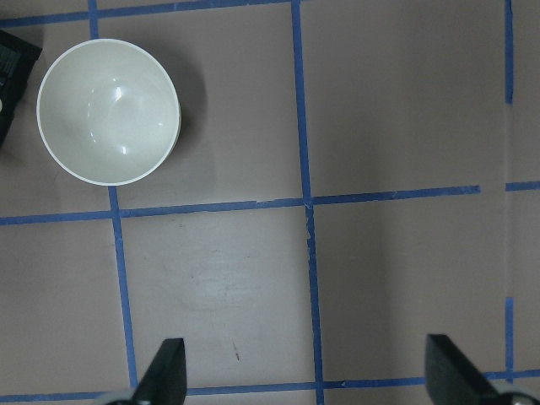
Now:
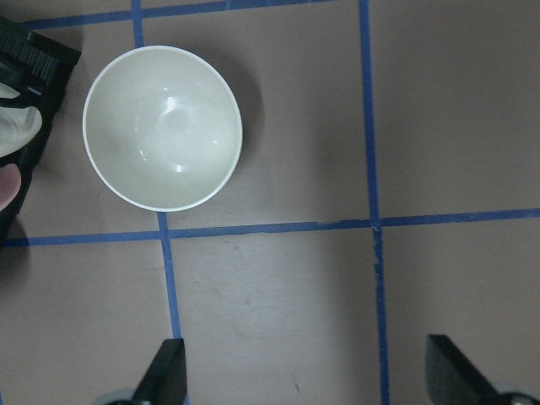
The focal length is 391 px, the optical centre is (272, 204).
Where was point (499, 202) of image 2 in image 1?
[416, 182]
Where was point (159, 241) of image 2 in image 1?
[110, 220]
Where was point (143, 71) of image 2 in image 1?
[94, 62]
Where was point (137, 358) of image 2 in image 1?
[89, 332]
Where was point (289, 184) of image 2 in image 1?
[229, 166]
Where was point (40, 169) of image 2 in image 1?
[2, 155]
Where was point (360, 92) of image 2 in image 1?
[290, 84]
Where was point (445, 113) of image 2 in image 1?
[365, 103]
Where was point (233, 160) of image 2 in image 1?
[172, 139]
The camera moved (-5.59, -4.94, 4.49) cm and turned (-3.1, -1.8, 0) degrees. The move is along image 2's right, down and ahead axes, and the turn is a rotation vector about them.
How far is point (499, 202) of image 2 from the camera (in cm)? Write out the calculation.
Match in image 1: (416, 182)
Lens distortion: small
Without the rotation = (416, 182) rotated by (3.1, 1.8, 0) degrees = (431, 160)
Parallax in x = 431 − 499 = -68 px
Pixels from centre = 431 − 272 = 159 px
Depth = (focal length × move right − pixels from centre × move ahead) / parallax = (391 × (-5.59) − 159 × 4.49) / (-68) = (-2185.69 − 713.91) / (-68) = -2899.6 / (-68) = 42.6 cm
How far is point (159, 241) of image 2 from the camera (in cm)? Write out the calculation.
Match in image 1: (110, 220)
Lens distortion: small
Without the rotation = (110, 220) rotated by (3.1, 1.8, 0) degrees = (124, 199)
Parallax in y = 199 − 241 = -42 px
Pixels from centre = 199 − 204 = -5 px
Depth = (focal length × move down − pixels from centre × move ahead) / parallax = (391 × (-4.94) − (-5) × 4.49) / (-42) = (-1931.54 − (-22.45)) / (-42) = -1909.09 / (-42) = 45.5 cm
